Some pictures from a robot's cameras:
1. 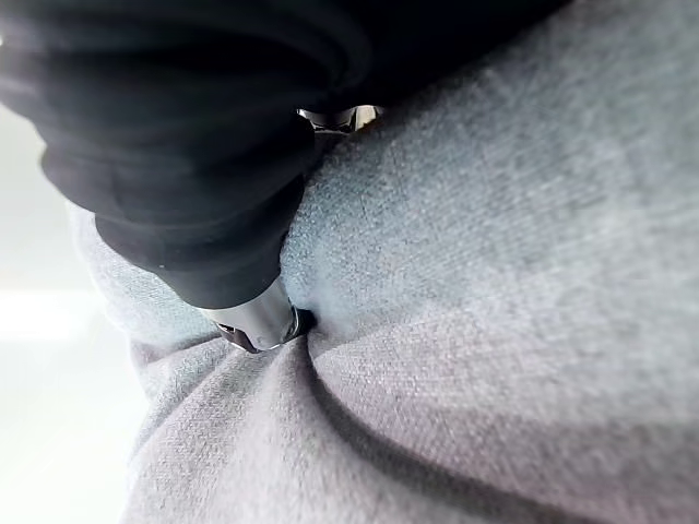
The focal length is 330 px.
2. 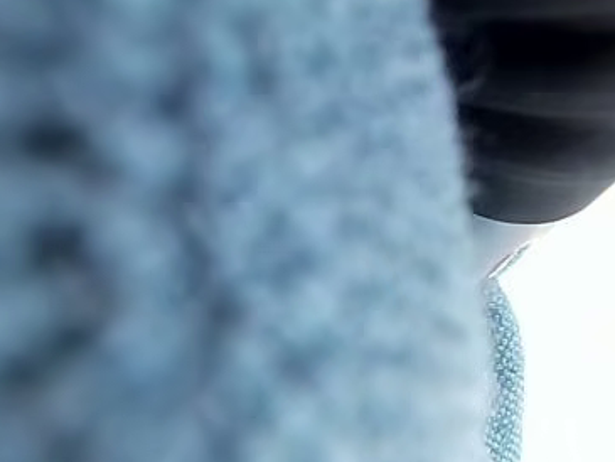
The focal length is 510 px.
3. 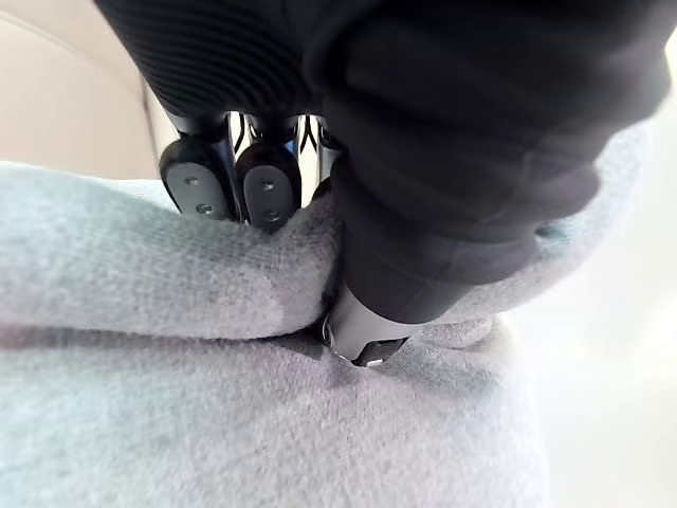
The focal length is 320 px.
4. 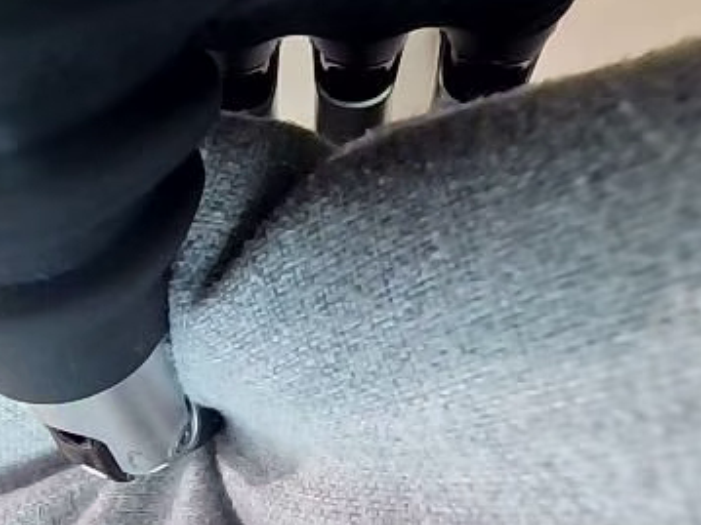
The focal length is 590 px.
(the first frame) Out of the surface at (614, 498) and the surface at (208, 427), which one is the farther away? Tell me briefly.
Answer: I'd go with the surface at (208, 427).
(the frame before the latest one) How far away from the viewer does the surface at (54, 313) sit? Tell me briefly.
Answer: 95 millimeters, roughly.
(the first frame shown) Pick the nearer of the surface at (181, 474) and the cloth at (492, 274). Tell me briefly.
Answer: The cloth at (492, 274) is nearer.
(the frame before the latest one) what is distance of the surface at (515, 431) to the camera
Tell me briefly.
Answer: It's 115 millimeters away.
